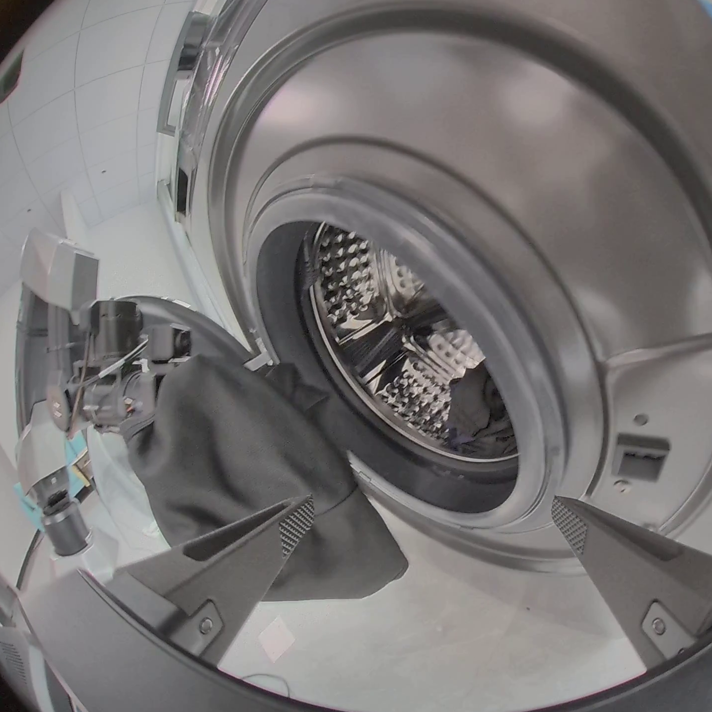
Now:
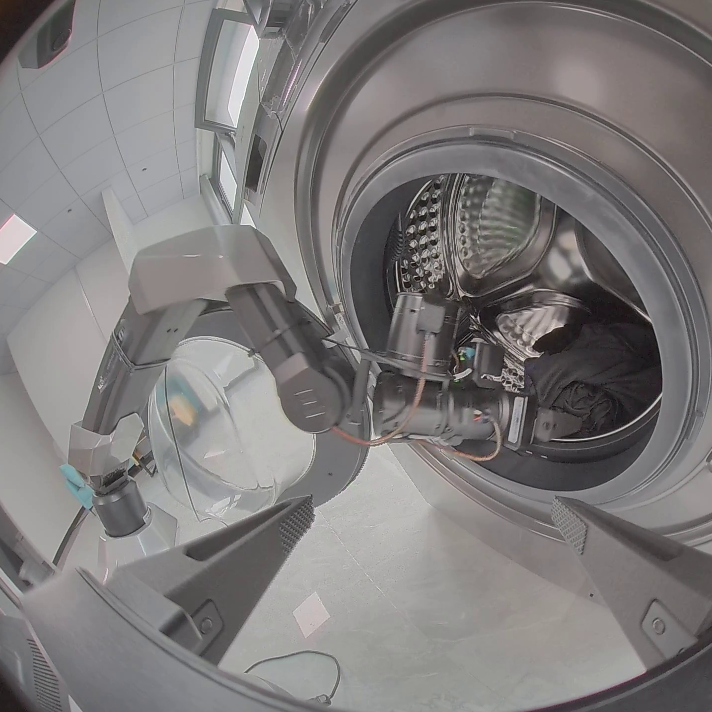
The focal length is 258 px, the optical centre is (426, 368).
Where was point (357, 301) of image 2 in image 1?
[269, 327]
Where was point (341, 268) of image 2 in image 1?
[250, 298]
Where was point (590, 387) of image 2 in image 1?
[501, 408]
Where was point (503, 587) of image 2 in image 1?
[445, 602]
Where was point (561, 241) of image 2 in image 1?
hidden
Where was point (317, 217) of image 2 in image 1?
[230, 247]
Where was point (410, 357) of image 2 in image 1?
moved
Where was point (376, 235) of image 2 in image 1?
[278, 266]
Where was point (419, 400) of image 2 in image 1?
moved
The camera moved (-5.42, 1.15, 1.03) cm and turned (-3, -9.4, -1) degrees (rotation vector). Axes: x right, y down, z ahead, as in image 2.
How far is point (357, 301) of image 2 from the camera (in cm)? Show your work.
In image 1: (269, 327)
Lens distortion: too large to triangulate
Depth by eye ≈ 26.7 cm
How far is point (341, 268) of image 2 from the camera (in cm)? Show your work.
In image 1: (250, 298)
Lens distortion: too large to triangulate
Depth by eye ≈ 23.5 cm
